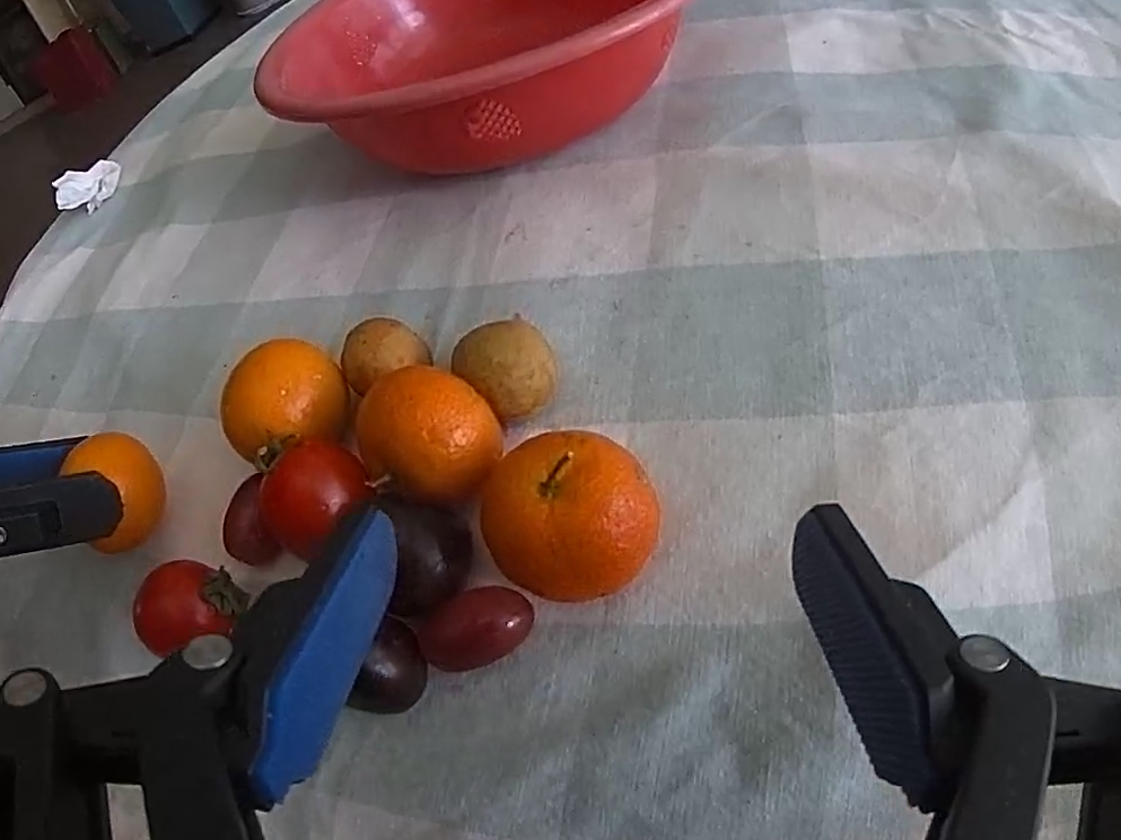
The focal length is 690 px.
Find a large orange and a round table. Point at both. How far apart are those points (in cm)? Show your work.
Large orange: at (569, 514), depth: about 13.6 cm
Round table: at (981, 228), depth: about 18.7 cm
Gap in the image plane: about 14.3 cm
Depth gap = 18.7 - 13.6 = 5.1 cm
Straight-line distance = sqrt(gap in the image plane^2 + depth gap^2) = sqrt(14.3^2 + 5.1^2) = 15.2 cm
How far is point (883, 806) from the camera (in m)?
0.104
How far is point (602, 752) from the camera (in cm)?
12.6
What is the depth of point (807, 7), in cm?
29.1
